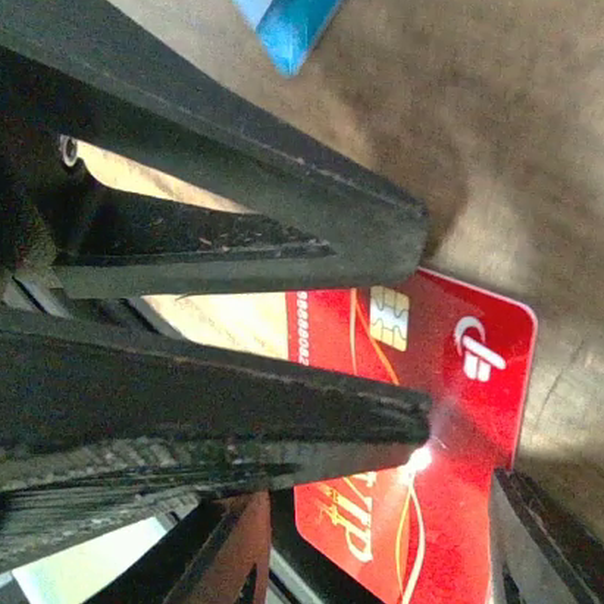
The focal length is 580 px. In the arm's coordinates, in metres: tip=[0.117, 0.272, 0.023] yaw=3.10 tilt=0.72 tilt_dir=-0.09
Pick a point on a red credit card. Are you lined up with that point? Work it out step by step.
Red credit card: pixel (404, 529)
Where the gripper would land if it went straight down: (433, 460)
Error right in the picture ~ -0.006 m
Error up in the picture ~ -0.021 m
Picture right, in the arm's axes = (cos(yaw), sin(yaw)) = (cos(3.10), sin(3.10)) = (-0.999, 0.042)
Picture up, in the arm's axes = (-sin(yaw), cos(yaw)) = (-0.042, -0.999)
Move = error right * picture right + error up * picture up = -0.006 * (-0.999, 0.042) + (-0.021) * (-0.042, -0.999) = (0.007, 0.021) m
Target = tip + move = (0.117, 0.272) + (0.007, 0.021) = (0.124, 0.293) m
Distance to move = sqrt(0.007**2 + 0.021**2) = 0.022 m
Lined up (within 0.02 m)? 0.022 >= 0.02, so no
